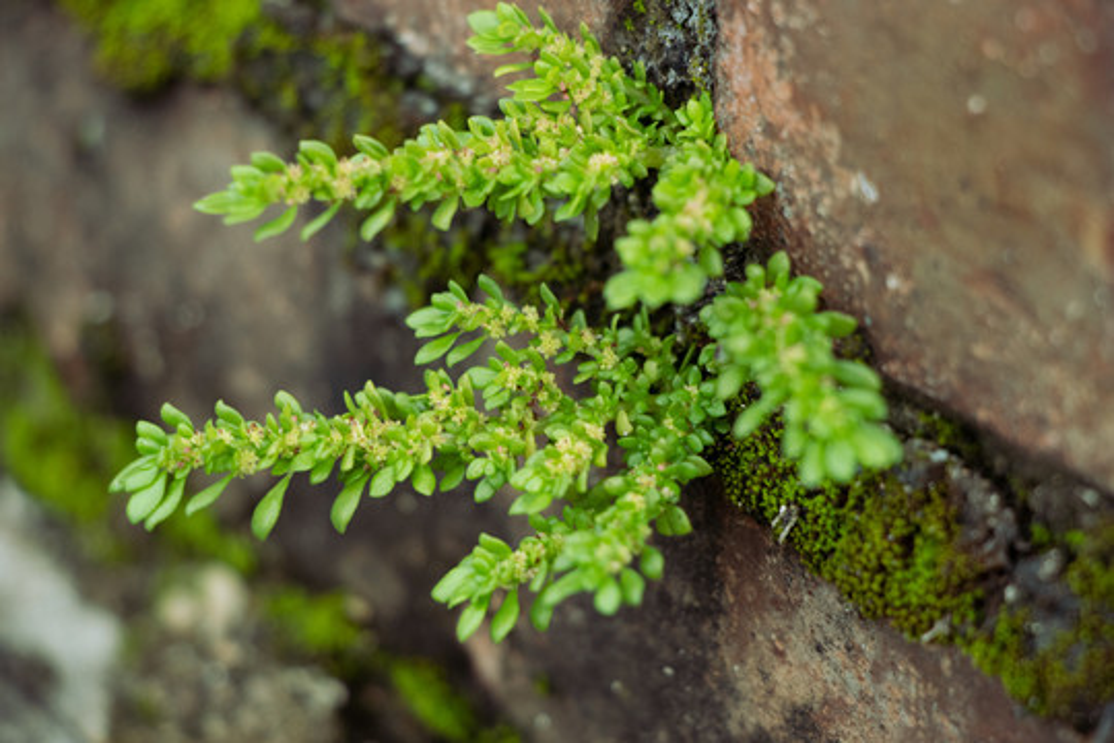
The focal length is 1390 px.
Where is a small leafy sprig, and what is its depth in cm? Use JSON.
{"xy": [483, 450], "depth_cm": 14.1}
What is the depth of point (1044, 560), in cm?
13.0
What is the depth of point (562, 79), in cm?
13.8
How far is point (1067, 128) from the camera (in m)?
0.114
